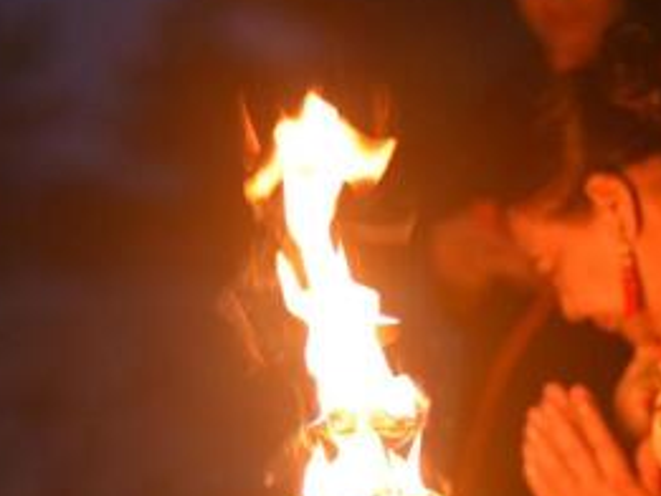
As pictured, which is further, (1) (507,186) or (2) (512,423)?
(2) (512,423)

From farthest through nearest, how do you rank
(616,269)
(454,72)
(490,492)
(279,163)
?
(454,72) → (490,492) → (616,269) → (279,163)

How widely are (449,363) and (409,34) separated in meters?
1.73

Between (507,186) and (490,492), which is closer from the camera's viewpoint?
(507,186)

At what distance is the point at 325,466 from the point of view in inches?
89.9

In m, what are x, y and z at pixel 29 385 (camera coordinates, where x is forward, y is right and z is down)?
(6.34, -1.39, 0.63)

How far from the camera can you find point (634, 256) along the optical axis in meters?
3.35

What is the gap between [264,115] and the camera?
599cm

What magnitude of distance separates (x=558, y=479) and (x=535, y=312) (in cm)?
106

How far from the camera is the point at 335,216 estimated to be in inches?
110

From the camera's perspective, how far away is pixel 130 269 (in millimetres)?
6643

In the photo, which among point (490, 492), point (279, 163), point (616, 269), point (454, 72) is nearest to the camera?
point (279, 163)

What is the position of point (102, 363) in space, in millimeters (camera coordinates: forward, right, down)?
(6489, -1073, 542)

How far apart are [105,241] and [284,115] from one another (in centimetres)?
395

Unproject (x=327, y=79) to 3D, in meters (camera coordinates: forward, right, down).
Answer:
(6.36, -0.01, -0.78)

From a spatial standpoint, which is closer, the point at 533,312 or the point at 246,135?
the point at 246,135

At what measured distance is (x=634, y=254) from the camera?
335cm

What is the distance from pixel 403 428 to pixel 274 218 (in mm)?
685

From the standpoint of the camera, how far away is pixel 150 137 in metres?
6.91

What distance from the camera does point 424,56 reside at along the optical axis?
625 centimetres

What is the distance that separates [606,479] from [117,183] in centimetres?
417

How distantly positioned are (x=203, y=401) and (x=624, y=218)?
3.51 metres

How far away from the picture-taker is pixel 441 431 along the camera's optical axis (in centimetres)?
463
